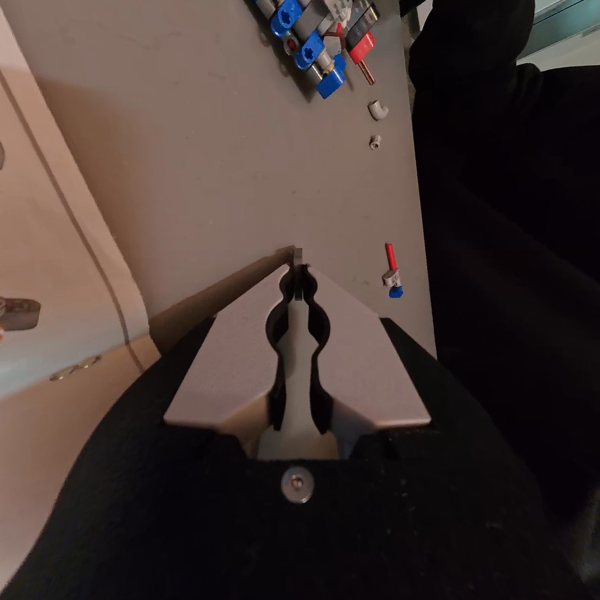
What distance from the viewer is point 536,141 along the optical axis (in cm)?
28.0

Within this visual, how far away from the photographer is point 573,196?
25.6 cm

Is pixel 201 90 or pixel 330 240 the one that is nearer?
pixel 201 90

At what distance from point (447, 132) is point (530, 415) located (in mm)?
316

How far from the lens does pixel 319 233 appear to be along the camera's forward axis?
0.563 ft

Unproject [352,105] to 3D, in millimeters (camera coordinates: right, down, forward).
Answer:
(37, -138, 193)

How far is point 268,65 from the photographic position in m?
0.14

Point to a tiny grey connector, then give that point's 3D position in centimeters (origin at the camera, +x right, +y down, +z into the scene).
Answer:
[374,142], at (5.7, -12.1, 20.9)

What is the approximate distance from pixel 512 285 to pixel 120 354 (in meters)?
0.33

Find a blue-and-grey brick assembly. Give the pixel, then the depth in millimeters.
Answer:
(309, 36), 127 millimeters

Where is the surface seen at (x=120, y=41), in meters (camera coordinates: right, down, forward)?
(-0.061, -0.088, 0.092)

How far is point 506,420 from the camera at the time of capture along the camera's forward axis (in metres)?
0.28

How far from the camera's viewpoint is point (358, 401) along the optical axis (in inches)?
2.73

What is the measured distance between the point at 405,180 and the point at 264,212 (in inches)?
7.31

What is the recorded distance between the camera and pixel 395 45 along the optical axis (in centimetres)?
24.0

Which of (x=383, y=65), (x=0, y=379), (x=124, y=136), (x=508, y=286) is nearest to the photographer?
(x=0, y=379)

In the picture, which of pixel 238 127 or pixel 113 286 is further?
pixel 238 127

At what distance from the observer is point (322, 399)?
71mm

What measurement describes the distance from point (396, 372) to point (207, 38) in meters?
0.15
